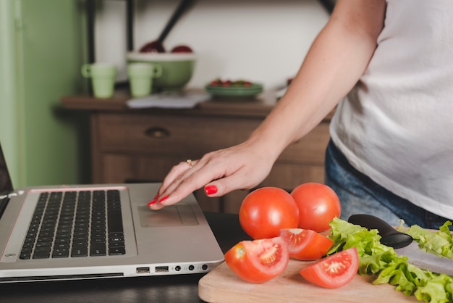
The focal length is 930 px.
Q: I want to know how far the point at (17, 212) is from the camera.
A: about 4.3 ft
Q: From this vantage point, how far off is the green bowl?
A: about 8.7 ft
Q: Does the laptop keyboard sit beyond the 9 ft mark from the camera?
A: no
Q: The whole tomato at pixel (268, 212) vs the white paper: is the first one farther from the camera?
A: no
